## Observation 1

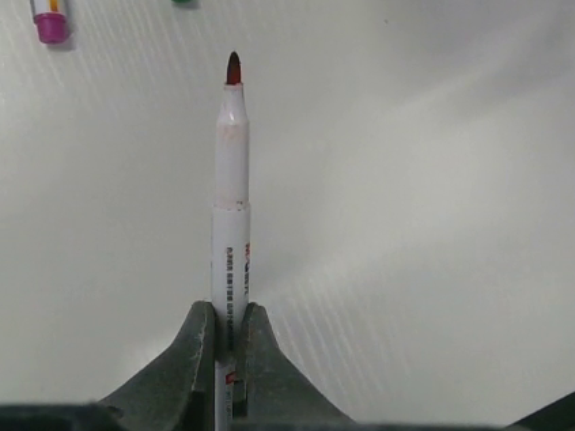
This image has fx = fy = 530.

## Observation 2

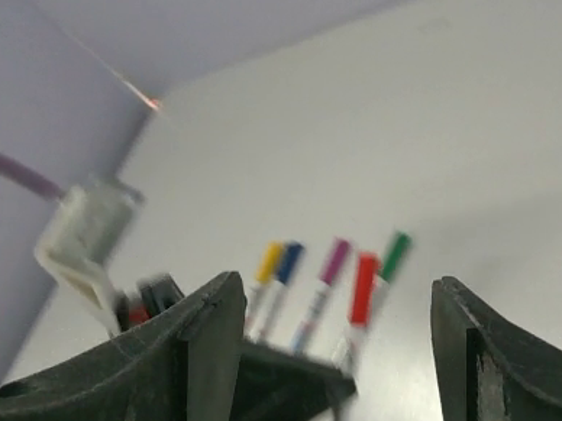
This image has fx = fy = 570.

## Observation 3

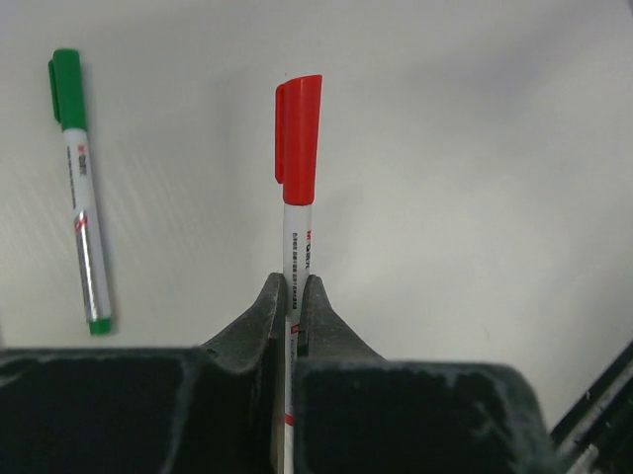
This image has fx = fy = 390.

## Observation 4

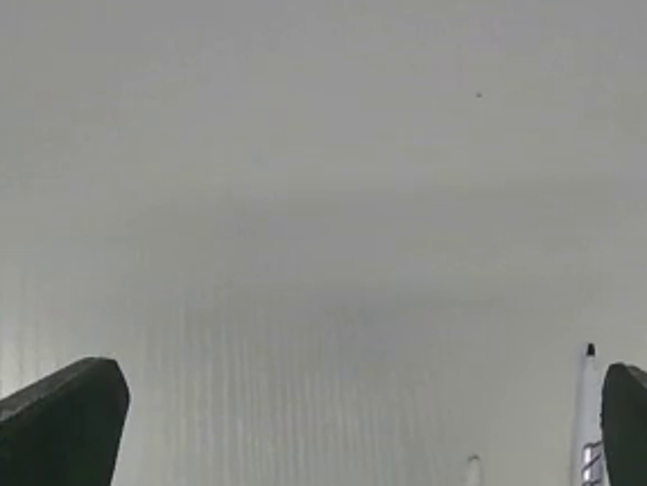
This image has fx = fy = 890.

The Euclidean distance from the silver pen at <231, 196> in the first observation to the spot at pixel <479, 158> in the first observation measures 15.1 cm.
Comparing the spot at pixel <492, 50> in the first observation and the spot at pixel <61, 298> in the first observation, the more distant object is the spot at pixel <492, 50> in the first observation.
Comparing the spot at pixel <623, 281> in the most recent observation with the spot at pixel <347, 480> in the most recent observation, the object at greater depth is the spot at pixel <623, 281> in the most recent observation.
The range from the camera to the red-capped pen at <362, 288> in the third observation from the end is 32.3 cm.
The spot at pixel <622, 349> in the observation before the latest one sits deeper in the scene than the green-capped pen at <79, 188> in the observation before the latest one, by 16.1 cm.
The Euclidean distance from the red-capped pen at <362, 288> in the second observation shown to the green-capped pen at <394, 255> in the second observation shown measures 13.6 cm.
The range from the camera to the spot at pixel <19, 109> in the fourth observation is 36.2 cm.
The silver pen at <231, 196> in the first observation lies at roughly 13.0 cm from the camera.
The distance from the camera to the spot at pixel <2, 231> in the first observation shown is 18.0 cm.
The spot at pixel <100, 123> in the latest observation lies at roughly 36.4 cm from the camera.
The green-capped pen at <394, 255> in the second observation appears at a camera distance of 45.1 cm.
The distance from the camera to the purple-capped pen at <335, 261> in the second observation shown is 48.8 cm.
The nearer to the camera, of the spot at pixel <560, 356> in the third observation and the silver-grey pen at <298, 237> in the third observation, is the silver-grey pen at <298, 237> in the third observation.
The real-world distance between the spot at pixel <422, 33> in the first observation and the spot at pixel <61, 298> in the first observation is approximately 18.0 cm.
